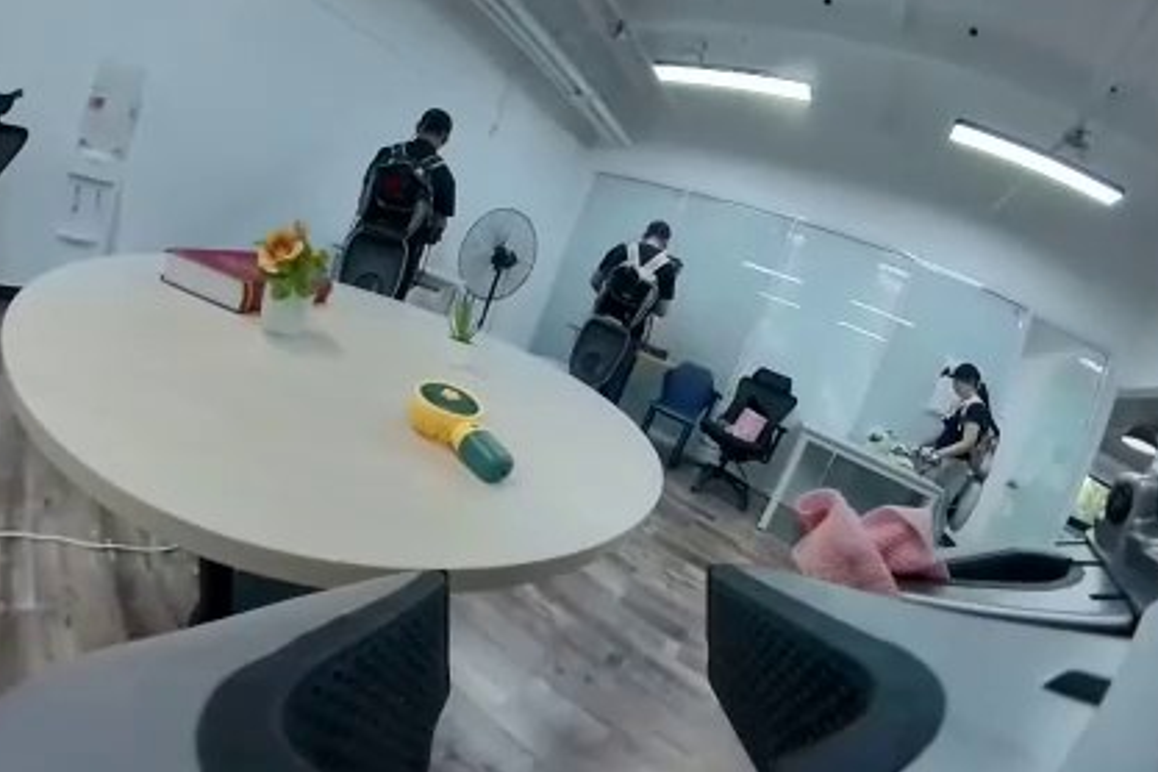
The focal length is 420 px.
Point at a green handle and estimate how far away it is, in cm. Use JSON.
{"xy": [481, 451], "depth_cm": 40.4}
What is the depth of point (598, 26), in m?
3.164
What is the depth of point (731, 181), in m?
4.006
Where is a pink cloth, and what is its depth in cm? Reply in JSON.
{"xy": [890, 545], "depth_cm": 14.3}
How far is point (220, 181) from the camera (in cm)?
199.1
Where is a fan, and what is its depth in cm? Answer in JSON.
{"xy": [501, 242], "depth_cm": 358.7}
